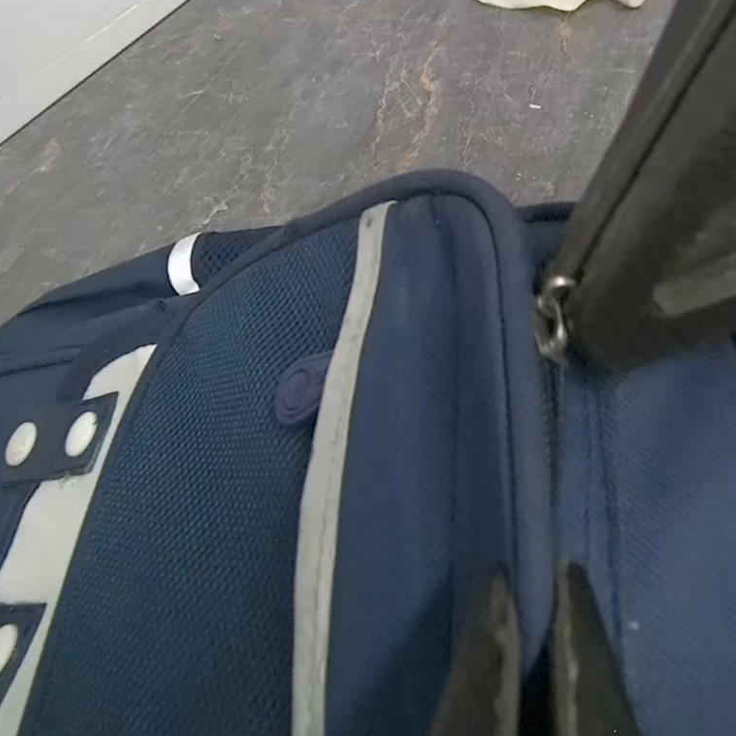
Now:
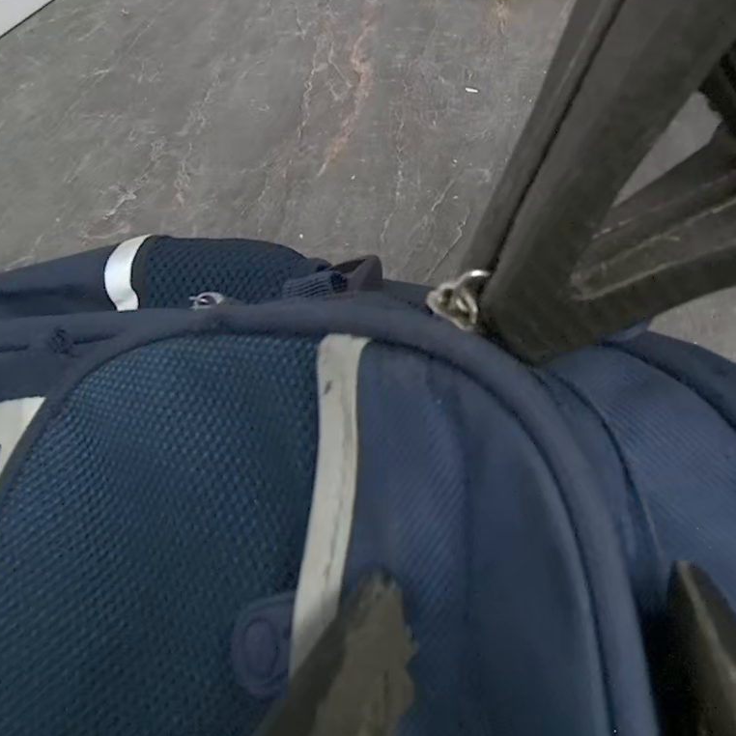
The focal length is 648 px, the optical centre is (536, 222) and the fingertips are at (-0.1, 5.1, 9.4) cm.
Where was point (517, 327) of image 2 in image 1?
[599, 339]
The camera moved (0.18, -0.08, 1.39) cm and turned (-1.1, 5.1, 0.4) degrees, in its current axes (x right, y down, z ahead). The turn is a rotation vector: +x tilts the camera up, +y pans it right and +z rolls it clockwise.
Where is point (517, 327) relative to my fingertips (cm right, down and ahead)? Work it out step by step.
Same point in image 1: (599, 339)
Lens distortion: small, but non-square pixels can throw off triangulation
Depth by eye ≈ 10.9 cm
Right of the camera = (x − centre x) × depth ÷ focal length = (517 − 536) × 10.9 ÷ 648 = -0.3 cm
Down from the camera = (y − centre y) × depth ÷ focal length = (327 − 222) × 10.9 ÷ 648 = 1.8 cm
From the fingertips = (right, down, depth) − fingertips = (-0.3, 1.8, 10.9) − (-0.1, 5.1, 9.4) = (-0.2, -3.3, 1.5) cm
Is that point where the fingertips would close? no
